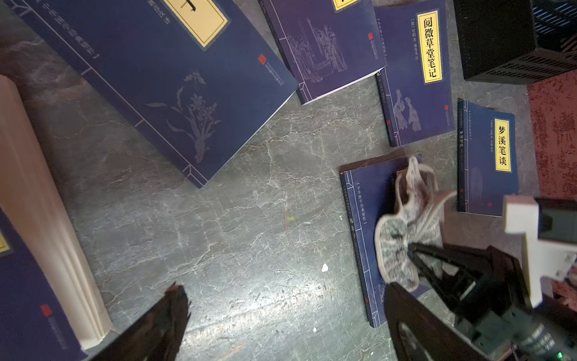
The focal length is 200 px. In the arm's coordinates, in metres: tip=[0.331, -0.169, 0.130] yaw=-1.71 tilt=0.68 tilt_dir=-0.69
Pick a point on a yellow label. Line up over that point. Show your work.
Yellow label: at (199, 14)
Where the gripper would land: (240, 244)
Error right in the image ≈ -0.045 m
Error up in the image ≈ 0.191 m
Image right, in the arm's axes = (cos(yaw), sin(yaw)) = (cos(-1.71), sin(-1.71)) = (-0.139, -0.990)
Image up, in the arm's axes = (-sin(yaw), cos(yaw)) = (0.990, -0.139)
Move = error right · image right + error up · image up = -0.045 · (-0.139, -0.990) + 0.191 · (0.990, -0.139) = (0.195, 0.018) m
New position = tip + move = (0.331, -0.169) + (0.195, 0.018) = (0.526, -0.151) m
Length of the move = √(0.195² + 0.018²) = 0.196 m
Lined up already (within 0.02 m)? 0.196 ≥ 0.02, so no
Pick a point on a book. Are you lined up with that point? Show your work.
Book: at (179, 62)
Where the gripper would land: (240, 244)
Error right in the image ≈ -0.060 m
Error up in the image ≈ 0.153 m
Image right, in the arm's axes = (cos(yaw), sin(yaw)) = (cos(-1.71), sin(-1.71)) = (-0.139, -0.990)
Image up, in the arm's axes = (-sin(yaw), cos(yaw)) = (0.990, -0.139)
Move = error right · image right + error up · image up = -0.060 · (-0.139, -0.990) + 0.153 · (0.990, -0.139) = (0.160, 0.038) m
New position = tip + move = (0.331, -0.169) + (0.160, 0.038) = (0.491, -0.131) m
Length of the move = √(0.160² + 0.038²) = 0.164 m
Lined up (within 0.02 m)? 0.164 ≥ 0.02, so no
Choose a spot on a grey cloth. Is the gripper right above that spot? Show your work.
Grey cloth: at (413, 226)
Where the gripper would land: (240, 244)
Error right in the image ≈ 0.200 m
Error up in the image ≈ 0.012 m
Image right, in the arm's axes = (cos(yaw), sin(yaw)) = (cos(-1.71), sin(-1.71)) = (-0.139, -0.990)
Image up, in the arm's axes = (-sin(yaw), cos(yaw)) = (0.990, -0.139)
Move = error right · image right + error up · image up = 0.200 · (-0.139, -0.990) + 0.012 · (0.990, -0.139) = (-0.016, -0.200) m
New position = tip + move = (0.331, -0.169) + (-0.016, -0.200) = (0.315, -0.369) m
Length of the move = √((-0.016)² + (-0.200)²) = 0.201 m
Lined up (within 0.02 m)? 0.201 ≥ 0.02, so no
